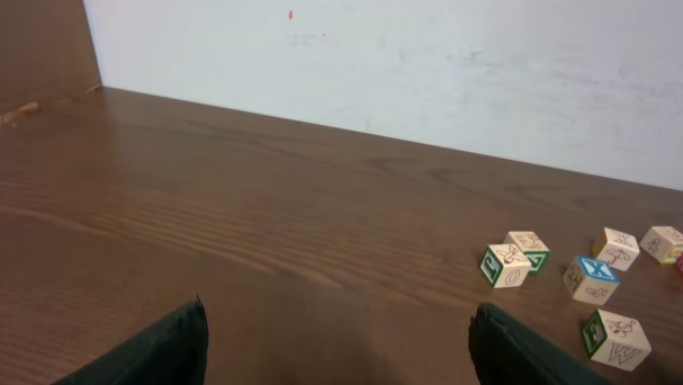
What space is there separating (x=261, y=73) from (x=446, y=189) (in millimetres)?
350

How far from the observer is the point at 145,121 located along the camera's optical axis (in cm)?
56.1

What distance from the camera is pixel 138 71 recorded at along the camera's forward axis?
0.641m

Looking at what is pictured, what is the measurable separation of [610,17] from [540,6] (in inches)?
3.47

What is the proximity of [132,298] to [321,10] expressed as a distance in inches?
17.73

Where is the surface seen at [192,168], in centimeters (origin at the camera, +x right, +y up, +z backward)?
(-18.9, 3.1, -46.3)

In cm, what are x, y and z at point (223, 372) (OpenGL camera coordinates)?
(-8.1, -12.3, -24.8)

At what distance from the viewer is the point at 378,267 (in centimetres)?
35.1

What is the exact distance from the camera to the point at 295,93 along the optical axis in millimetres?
605

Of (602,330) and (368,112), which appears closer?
(602,330)

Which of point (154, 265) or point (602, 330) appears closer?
point (602, 330)

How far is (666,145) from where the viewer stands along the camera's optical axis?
1.751ft

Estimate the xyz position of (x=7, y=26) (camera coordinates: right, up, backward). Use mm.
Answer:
(-466, 231, -503)

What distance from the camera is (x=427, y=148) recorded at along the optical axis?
1.941 ft

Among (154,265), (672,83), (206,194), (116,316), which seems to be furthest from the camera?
(672,83)

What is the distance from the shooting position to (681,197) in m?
0.545

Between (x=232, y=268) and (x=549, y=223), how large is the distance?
1.230 ft

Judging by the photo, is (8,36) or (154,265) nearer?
(154,265)

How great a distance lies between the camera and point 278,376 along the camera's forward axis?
249mm

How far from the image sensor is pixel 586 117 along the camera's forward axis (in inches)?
21.07

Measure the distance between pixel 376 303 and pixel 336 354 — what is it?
6.0cm

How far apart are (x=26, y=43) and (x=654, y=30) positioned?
0.871 m

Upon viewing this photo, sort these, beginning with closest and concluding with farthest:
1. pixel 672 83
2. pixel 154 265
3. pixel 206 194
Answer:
pixel 154 265, pixel 206 194, pixel 672 83
